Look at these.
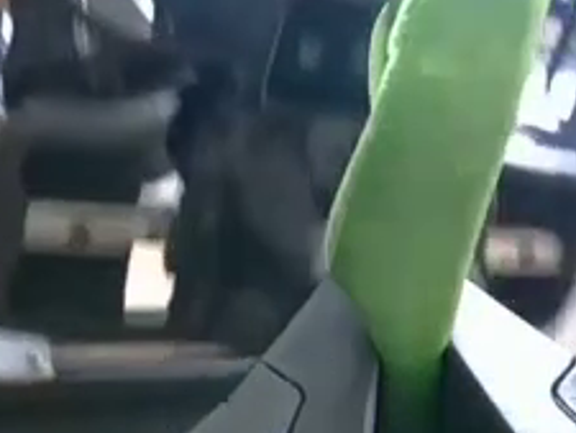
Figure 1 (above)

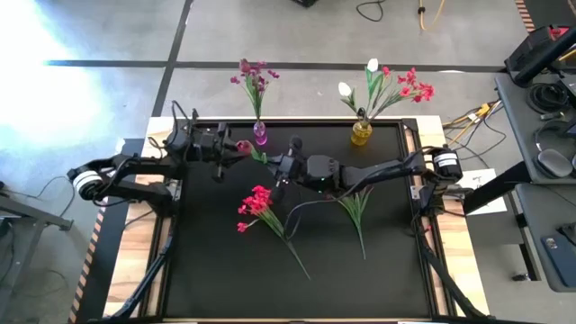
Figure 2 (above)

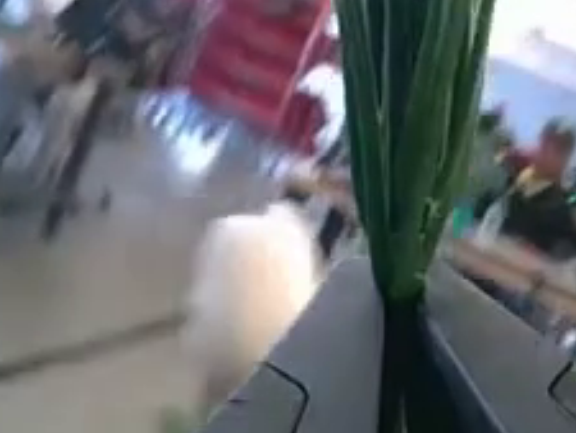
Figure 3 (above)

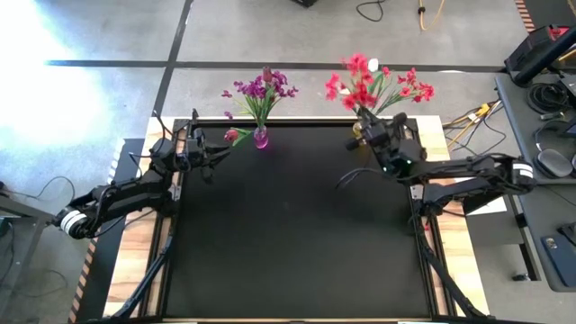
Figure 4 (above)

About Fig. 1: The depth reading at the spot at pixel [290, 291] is 23.5 cm.
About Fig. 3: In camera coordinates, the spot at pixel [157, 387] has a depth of 273.9 cm.
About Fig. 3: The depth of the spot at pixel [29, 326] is 279.5 cm.
